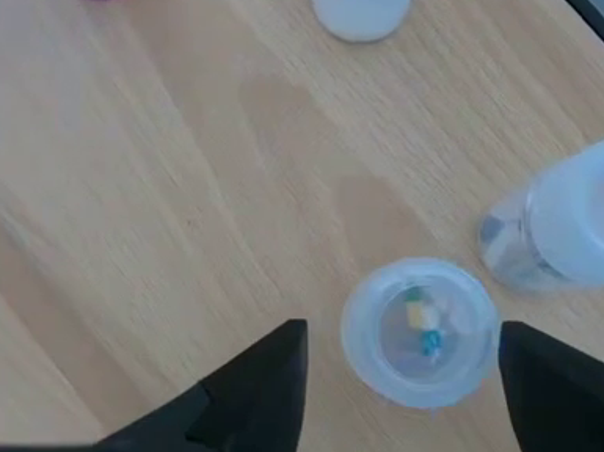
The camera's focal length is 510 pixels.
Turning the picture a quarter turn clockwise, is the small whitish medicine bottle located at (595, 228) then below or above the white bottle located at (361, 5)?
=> Below
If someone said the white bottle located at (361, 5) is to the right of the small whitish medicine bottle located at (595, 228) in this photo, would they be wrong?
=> Yes
